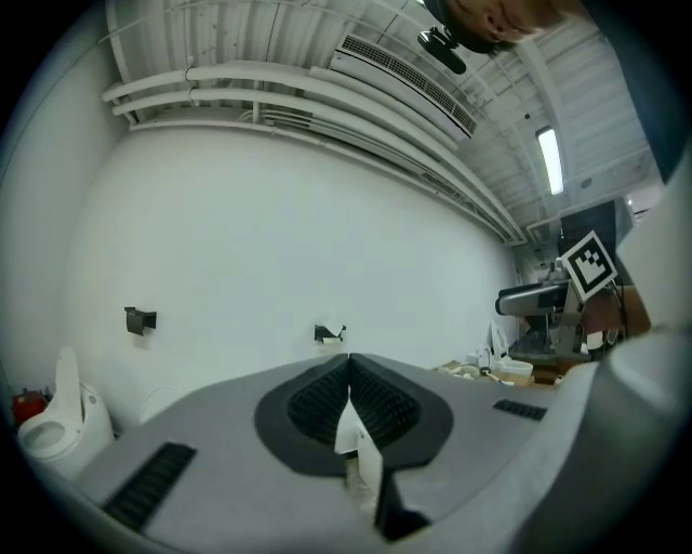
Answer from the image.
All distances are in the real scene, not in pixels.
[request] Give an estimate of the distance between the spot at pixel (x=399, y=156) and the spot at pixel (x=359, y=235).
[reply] Around 89.4 centimeters, point to point.
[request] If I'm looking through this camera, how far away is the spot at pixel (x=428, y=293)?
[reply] That's 132.2 centimeters.
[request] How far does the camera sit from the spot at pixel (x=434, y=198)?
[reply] The spot at pixel (x=434, y=198) sits about 161.1 centimeters away.
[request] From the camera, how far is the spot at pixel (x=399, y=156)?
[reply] The depth is 124.8 centimeters.
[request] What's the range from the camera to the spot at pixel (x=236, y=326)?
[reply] The depth is 75.4 centimeters.
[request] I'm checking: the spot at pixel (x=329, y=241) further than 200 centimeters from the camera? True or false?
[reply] False
